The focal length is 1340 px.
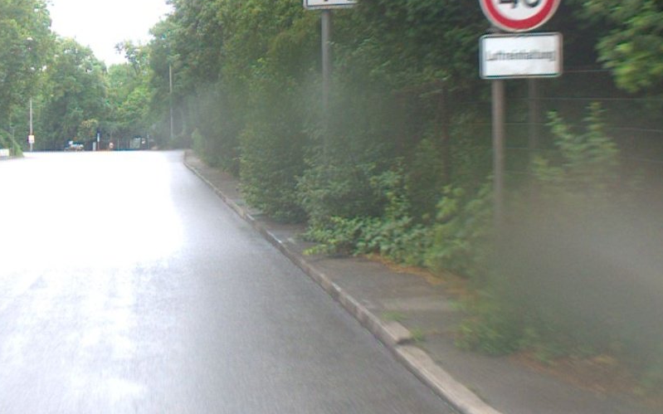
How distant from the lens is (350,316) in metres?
12.3

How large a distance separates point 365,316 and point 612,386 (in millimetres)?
3837

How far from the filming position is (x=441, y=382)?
8.91 meters

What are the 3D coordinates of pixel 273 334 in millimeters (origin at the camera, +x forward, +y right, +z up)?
(11200, -483, -1011)

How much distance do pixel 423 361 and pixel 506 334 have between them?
673mm

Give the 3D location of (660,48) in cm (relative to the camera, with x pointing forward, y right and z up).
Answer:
(958, 227, 106)

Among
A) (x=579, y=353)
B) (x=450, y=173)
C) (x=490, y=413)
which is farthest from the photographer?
(x=450, y=173)

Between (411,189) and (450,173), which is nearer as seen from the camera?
(450,173)

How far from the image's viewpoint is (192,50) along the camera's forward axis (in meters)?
45.4

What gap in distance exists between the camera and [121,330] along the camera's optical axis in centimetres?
1119

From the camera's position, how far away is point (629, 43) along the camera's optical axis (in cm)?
956

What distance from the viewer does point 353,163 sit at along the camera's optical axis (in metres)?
17.6

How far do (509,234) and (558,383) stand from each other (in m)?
2.83

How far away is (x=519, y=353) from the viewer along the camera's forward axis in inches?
380

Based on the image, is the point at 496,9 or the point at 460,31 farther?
the point at 460,31

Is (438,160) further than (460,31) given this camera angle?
Yes

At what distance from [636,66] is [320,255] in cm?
769

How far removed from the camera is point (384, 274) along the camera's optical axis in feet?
47.9

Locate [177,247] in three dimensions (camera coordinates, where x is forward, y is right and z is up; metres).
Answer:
(19.99, -2.31, -0.58)

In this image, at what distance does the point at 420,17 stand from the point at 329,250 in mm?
5300

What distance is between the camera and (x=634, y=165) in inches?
434

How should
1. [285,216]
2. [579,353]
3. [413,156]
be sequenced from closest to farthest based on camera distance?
[579,353]
[413,156]
[285,216]

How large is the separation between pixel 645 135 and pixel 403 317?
2505 millimetres
